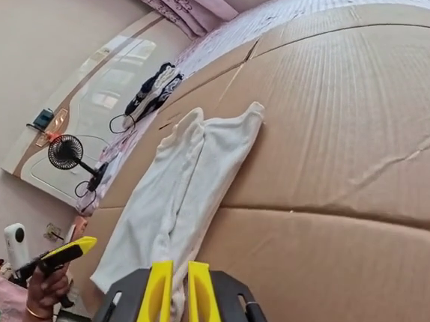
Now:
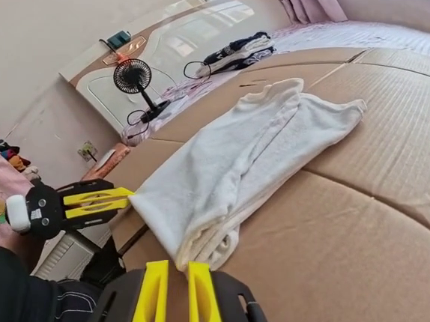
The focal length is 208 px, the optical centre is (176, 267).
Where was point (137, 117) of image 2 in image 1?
[84, 188]
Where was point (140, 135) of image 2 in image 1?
[91, 204]
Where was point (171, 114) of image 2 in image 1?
[111, 176]
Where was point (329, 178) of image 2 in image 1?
[246, 208]
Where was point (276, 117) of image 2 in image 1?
[186, 158]
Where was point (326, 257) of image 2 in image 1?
[260, 295]
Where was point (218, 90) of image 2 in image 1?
[144, 139]
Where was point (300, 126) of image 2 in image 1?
[209, 157]
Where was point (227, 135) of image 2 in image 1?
[153, 193]
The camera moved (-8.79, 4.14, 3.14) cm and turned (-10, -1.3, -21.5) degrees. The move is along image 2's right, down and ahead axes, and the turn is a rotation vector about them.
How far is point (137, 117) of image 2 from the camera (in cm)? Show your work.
Same point in image 1: (84, 188)
Lens distortion: too large to triangulate
Depth ~ 162.7 cm
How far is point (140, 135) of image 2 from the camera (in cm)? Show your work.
Same point in image 1: (91, 204)
Lens distortion: too large to triangulate
Depth ~ 136.0 cm
